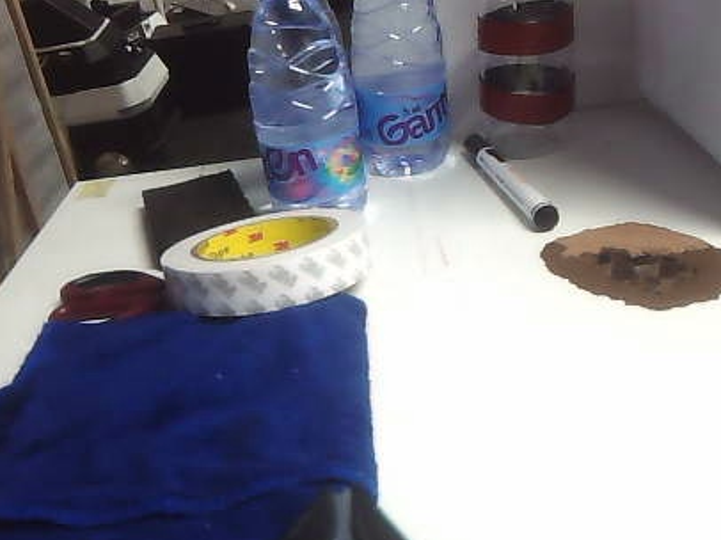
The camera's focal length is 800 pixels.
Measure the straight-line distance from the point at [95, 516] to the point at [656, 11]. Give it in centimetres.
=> 50 centimetres
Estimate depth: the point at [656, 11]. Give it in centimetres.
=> 58 centimetres
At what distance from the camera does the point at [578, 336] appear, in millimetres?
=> 390 millimetres
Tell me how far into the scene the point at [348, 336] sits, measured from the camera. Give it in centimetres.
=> 39 centimetres
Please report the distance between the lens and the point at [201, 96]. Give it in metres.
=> 3.52 metres
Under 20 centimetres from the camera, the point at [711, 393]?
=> no
